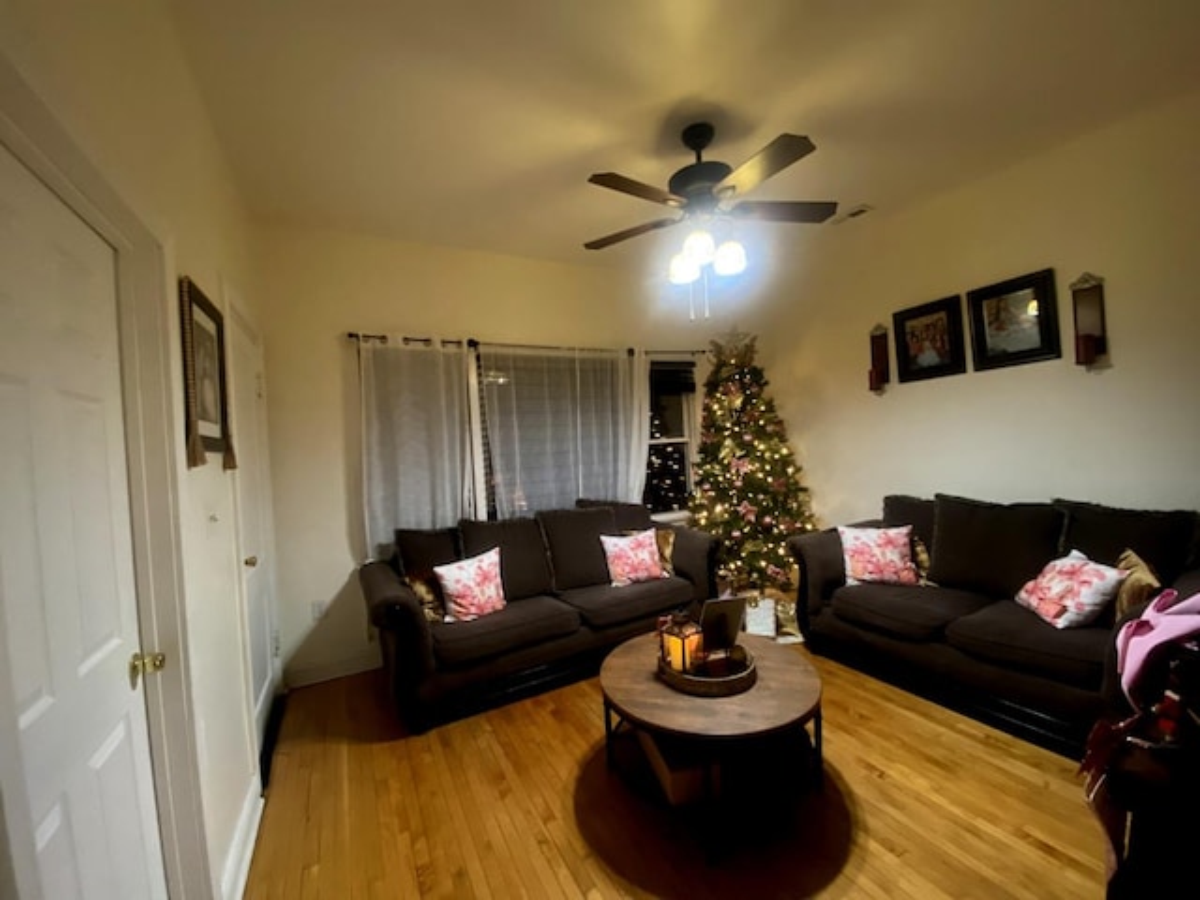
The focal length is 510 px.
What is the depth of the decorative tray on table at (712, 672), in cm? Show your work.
Edge pixels: (657, 680), (755, 665)
True size ≈ 36.9 cm
Apparent size = √((755 - 657)² + (680 - 665)²) = 99 px
Distance = focal length · true size / apparent size = 510 · 36.9 / 99 = 190.1 cm
